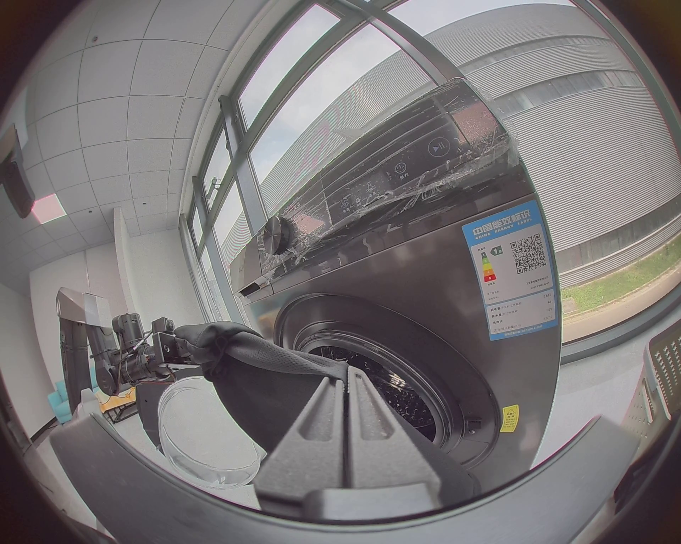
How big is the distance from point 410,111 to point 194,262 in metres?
3.977

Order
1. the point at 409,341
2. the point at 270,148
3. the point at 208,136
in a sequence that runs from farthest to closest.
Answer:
the point at 208,136 → the point at 270,148 → the point at 409,341

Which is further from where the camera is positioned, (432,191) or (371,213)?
(371,213)

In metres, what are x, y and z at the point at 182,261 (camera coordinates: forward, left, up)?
(2.981, 3.156, 0.204)

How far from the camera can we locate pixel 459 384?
170mm

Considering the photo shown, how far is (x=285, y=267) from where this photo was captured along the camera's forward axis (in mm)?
279

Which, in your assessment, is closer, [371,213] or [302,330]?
[371,213]

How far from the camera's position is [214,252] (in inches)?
91.72

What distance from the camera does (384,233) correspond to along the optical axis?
0.173 meters

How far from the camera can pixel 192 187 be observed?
2429 millimetres

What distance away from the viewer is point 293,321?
331mm

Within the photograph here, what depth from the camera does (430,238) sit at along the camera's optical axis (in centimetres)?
15.1

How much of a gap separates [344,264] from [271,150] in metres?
1.495

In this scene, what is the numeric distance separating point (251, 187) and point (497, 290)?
5.564 feet

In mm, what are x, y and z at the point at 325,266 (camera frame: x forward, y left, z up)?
(232, 19, 7)

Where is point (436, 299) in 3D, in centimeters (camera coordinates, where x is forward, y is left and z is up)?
(16.2, -9.1, -2.6)

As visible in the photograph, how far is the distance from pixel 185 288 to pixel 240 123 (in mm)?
3103

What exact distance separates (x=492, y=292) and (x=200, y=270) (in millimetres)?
3998

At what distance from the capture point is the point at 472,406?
16.2 centimetres

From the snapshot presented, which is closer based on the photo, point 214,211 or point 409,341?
point 409,341

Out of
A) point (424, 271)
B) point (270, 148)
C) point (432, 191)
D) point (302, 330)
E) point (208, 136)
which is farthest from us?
point (208, 136)

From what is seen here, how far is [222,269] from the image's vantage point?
2317 millimetres

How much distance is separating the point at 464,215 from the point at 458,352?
13.4 cm
